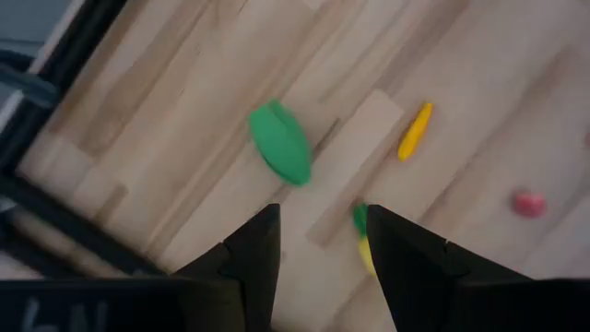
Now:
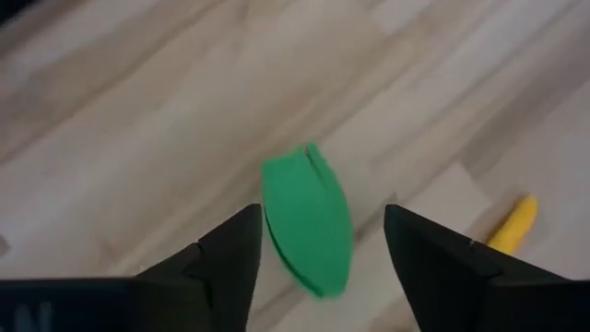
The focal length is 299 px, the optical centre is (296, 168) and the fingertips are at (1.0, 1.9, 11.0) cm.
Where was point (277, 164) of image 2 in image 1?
[257, 117]
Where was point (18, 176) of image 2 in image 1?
[120, 152]
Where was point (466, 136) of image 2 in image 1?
[380, 69]
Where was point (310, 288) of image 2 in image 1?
[293, 182]
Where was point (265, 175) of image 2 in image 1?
[253, 125]
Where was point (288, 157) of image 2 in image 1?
[263, 111]
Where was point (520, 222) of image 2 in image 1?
[420, 121]
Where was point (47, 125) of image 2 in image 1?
[126, 119]
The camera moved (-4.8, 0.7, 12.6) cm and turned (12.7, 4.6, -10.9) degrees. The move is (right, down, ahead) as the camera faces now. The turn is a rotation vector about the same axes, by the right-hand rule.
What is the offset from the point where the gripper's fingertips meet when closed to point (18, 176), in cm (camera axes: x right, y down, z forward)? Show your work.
Same point in image 1: (120, 152)
Lens distortion: small
Without the rotation = (120, 152) rotated by (-12.7, -4.6, 10.9) degrees = (86, 182)
Shift in x = 86 − 18 = 68 px
Pixels from centre = 86 − 296 = -210 px
Depth = (focal length × move right − pixels from centre × move ahead) ÷ shift = (299 × (-4.8) − (-210) × 12.6) ÷ 68 = (-1435.2 − (-2646)) ÷ 68 = 1210.8 ÷ 68 = 17.8 cm
Right of the camera ≈ -16.8 cm
Down from the camera ≈ 0.5 cm
Offset = (right, down, depth) − fingertips = (-16.8, 0.5, 17.8) − (1.0, 1.9, 11.0) = (-17.8, -1.4, 6.8) cm
Between the fingers? no
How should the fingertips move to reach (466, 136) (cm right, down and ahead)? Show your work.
Same point in image 1: (380, 69)
Lens distortion: small
Without the rotation = (380, 69) rotated by (-12.7, -4.6, 10.9) degrees = (362, 154)
Shift in x = 362 − 466 = -104 px
Pixels from centre = 362 − 296 = 66 px
Depth = (focal length × move right − pixels from centre × move ahead) ÷ shift = (299 × (-4.8) − 66 × 12.6) ÷ (-104) = (-1435.2 − 831.6) ÷ (-104) = -2266.8 ÷ (-104) = 21.8 cm
Right of the camera = (x − centre x) × depth ÷ focal length = (466 − 296) × 21.8 ÷ 299 = 12.4 cm
Down from the camera = (y − centre y) × depth ÷ focal length = (136 − 168) × 21.8 ÷ 299 = -2.3 cm
Offset = (right, down, depth) − fingertips = (12.4, -2.3, 21.8) − (1.0, 1.9, 11.0) = (11.4, -4.2, 10.8) cm
Between the fingers? no
